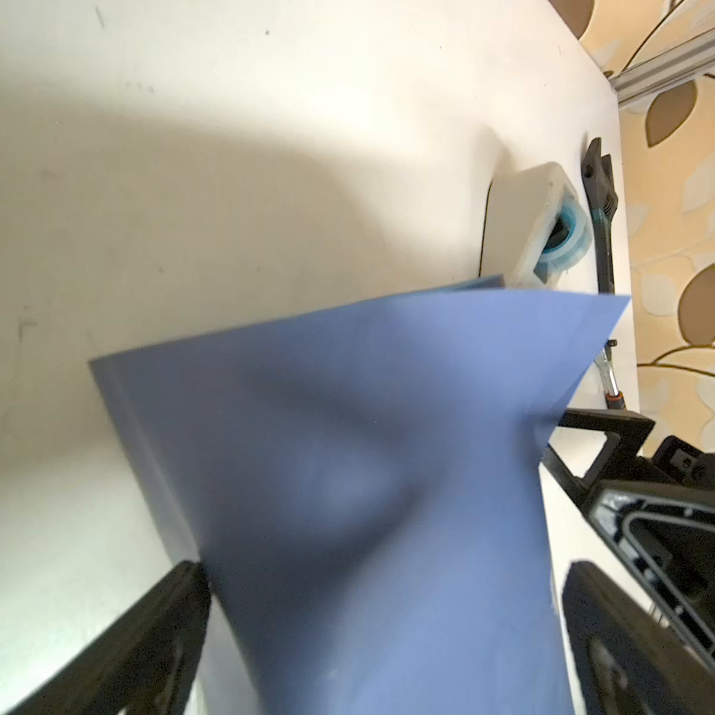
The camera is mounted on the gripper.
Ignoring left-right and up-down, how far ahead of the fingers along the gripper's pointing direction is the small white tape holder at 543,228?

216 mm in the pointing direction.

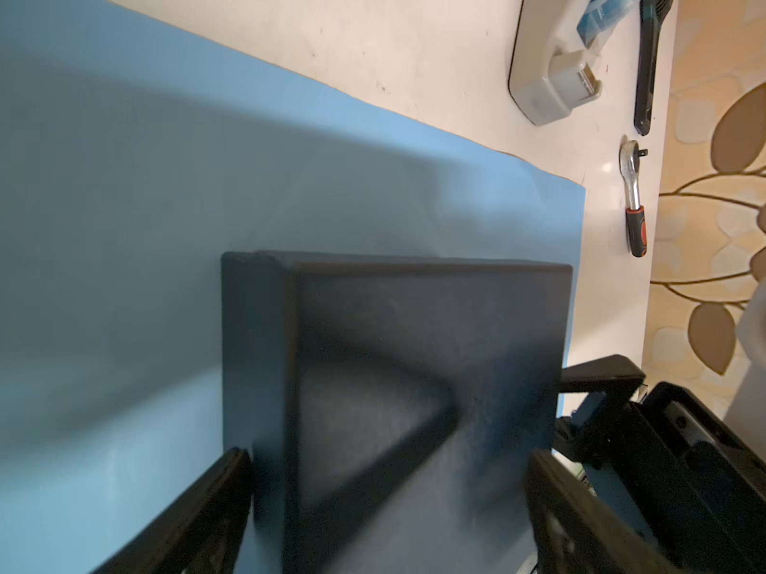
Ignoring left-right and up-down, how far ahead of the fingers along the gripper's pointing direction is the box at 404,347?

12 mm in the pointing direction.

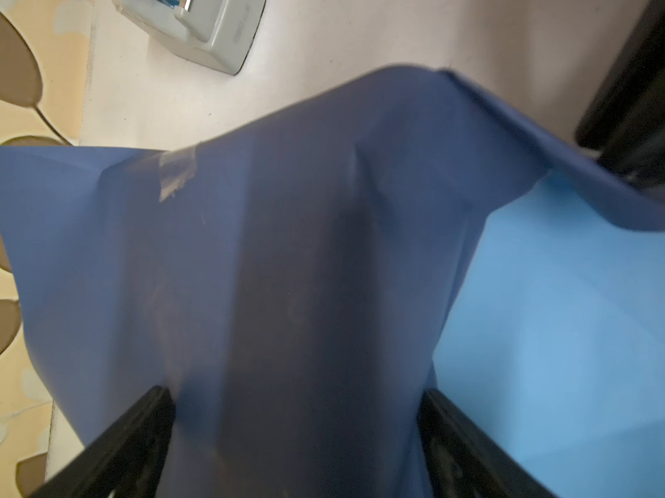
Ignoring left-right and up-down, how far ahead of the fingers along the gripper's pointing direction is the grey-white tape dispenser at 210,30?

146 mm in the pointing direction.

